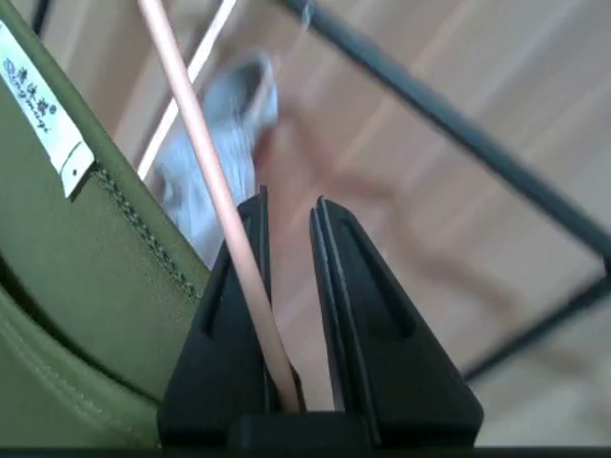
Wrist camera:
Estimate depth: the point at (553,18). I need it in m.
0.560 metres.
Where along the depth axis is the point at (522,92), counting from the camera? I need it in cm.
60.5 centimetres.
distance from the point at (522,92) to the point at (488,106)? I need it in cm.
4.6 centimetres.
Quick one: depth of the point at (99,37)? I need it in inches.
25.3 inches.
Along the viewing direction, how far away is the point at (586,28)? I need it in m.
0.558 metres.
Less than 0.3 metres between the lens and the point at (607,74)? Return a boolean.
False
